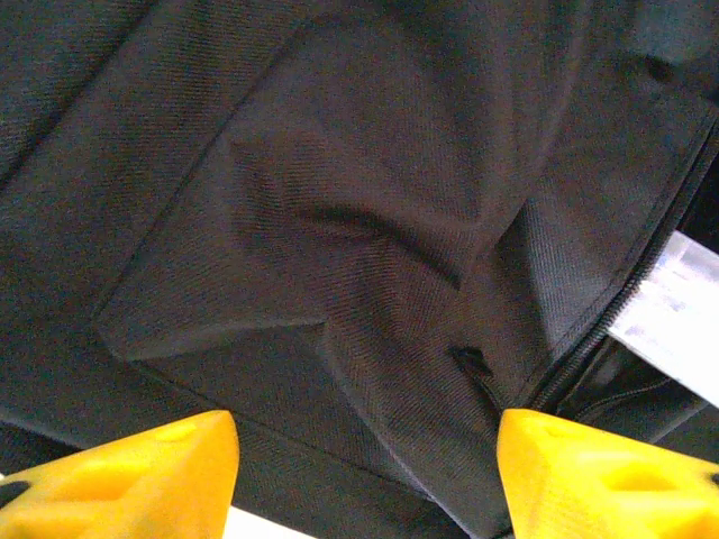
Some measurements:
* **camera range to the surface at (569, 435) (cm):** 8
* **depth to the surface at (107, 108) (cm):** 12
* **the surface at (239, 129) distance from viewpoint (cm):** 12
* **the surface at (297, 109) depth (from camera) (cm):** 12
